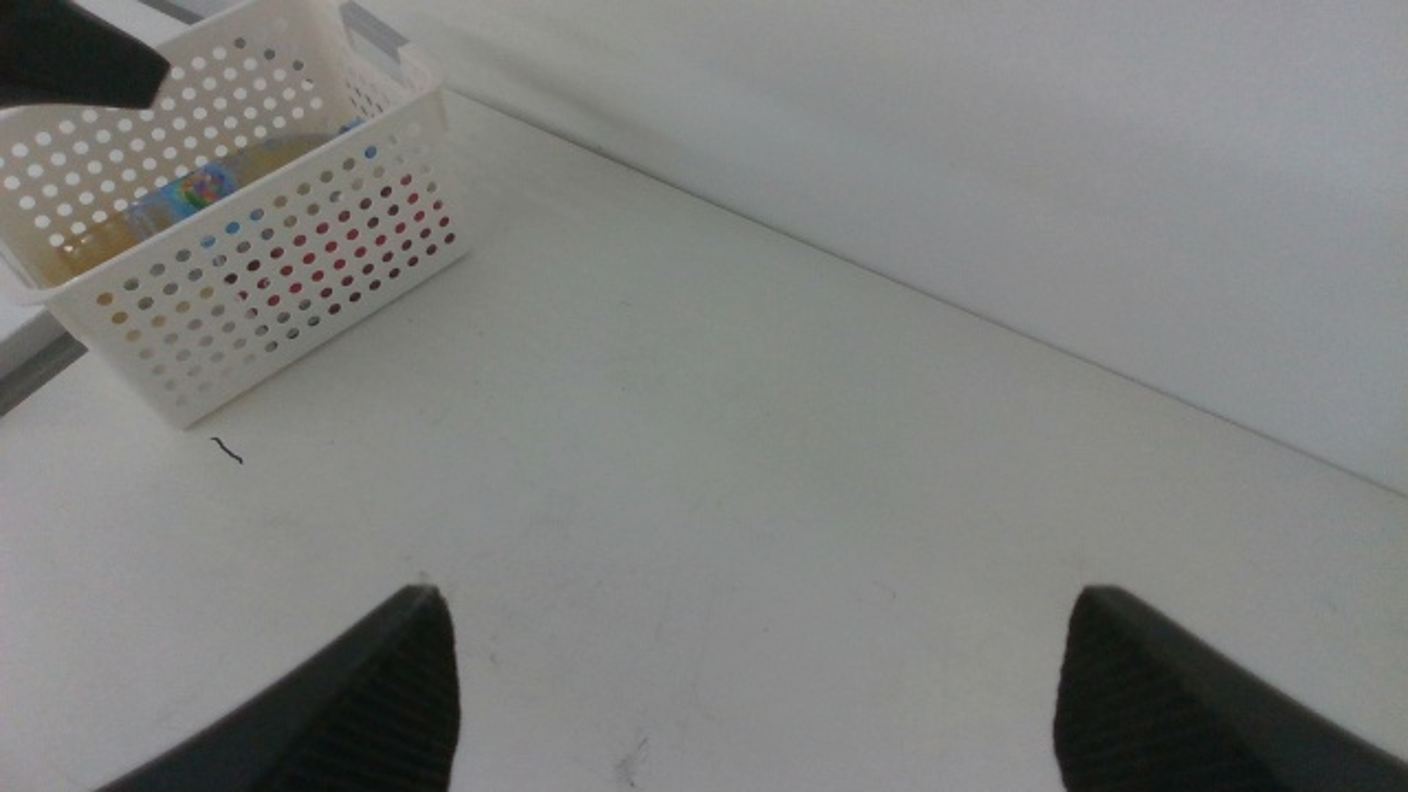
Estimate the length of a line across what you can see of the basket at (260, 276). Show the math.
Actual size ~ 25.8 cm
Opposite edges: (45, 302), (432, 66)
Size in pixels = sqrt((432 - 45)**2 + (302 - 66)**2) = 453 px
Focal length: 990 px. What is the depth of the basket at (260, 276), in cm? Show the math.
Distance from the camera = focal length * actual size / size in pixels = 990 * 25.8 / 453 = 56.4 cm
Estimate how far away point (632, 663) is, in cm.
53.1
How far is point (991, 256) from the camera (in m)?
0.636
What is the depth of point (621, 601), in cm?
55.4
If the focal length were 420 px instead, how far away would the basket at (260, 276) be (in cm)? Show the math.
Distance from the camera = focal length * actual size / size in pixels = 420 * 25.8 / 453 = 23.9 cm
